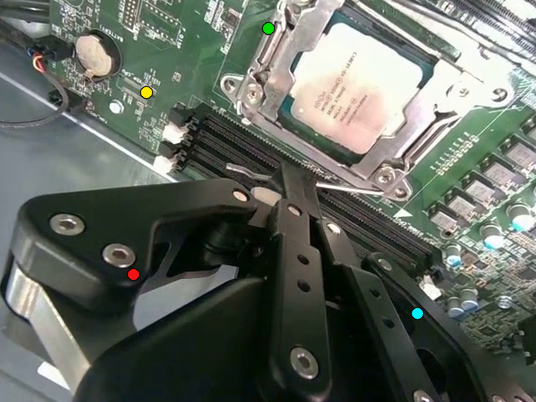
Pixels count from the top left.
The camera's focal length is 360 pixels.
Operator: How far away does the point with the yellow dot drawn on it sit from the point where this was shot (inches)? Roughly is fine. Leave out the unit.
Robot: 7
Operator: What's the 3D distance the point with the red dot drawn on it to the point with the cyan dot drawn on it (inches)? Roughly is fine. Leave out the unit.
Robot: 3
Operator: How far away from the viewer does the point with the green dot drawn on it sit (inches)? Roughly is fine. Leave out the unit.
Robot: 6
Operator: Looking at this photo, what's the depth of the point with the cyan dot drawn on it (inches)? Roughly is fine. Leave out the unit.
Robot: 4
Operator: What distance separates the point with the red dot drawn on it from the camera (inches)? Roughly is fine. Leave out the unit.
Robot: 3
